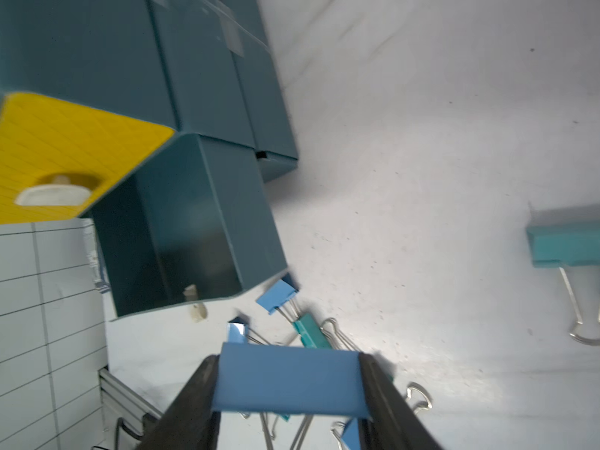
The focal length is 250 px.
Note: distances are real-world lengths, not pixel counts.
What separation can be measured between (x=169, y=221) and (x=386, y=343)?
0.850 ft

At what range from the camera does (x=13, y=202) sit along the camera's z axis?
0.556 feet

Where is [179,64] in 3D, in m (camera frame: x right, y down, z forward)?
(-0.077, -0.096, 0.158)

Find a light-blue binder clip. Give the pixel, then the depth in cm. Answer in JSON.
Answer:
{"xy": [290, 383], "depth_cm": 7.8}

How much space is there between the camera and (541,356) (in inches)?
7.72

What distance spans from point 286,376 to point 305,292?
21.4cm

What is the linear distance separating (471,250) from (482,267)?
0.048 feet

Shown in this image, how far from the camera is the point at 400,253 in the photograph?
23.8cm

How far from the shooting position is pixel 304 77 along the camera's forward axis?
0.271 m

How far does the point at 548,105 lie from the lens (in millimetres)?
184

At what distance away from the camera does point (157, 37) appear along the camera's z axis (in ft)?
0.496

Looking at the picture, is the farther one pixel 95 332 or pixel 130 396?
pixel 95 332

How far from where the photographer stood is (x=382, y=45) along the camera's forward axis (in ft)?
0.761

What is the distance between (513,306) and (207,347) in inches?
14.85

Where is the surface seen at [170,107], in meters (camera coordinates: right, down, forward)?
(-0.076, -0.064, 0.145)

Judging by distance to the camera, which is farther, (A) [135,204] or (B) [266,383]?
(A) [135,204]

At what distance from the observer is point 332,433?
28.8 centimetres

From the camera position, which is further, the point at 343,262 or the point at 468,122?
the point at 343,262
